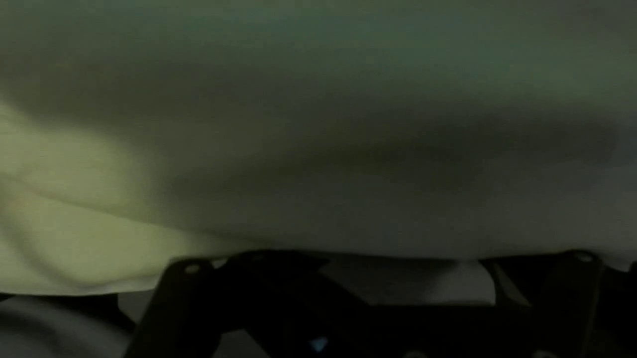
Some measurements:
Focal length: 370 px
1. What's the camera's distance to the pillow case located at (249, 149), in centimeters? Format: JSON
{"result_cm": 10}
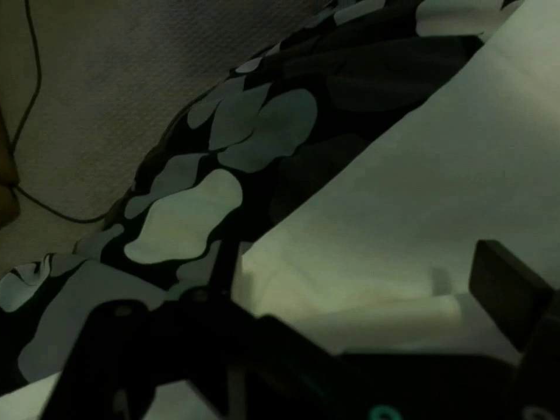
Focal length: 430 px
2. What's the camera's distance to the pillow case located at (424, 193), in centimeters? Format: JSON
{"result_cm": 23}
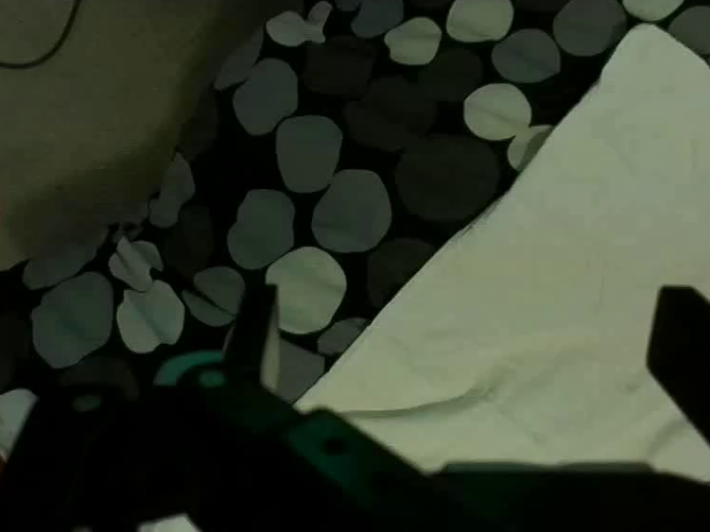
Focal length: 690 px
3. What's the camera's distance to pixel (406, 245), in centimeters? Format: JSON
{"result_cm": 59}
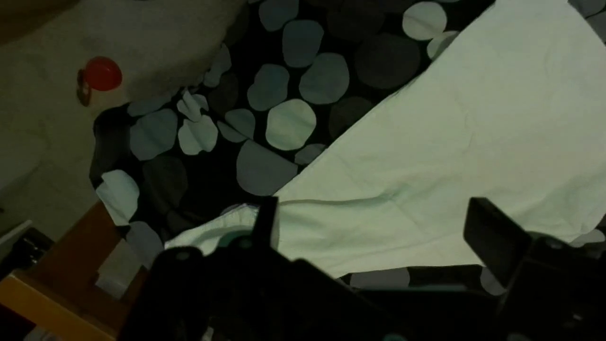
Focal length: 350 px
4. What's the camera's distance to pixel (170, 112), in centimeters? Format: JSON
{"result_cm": 67}
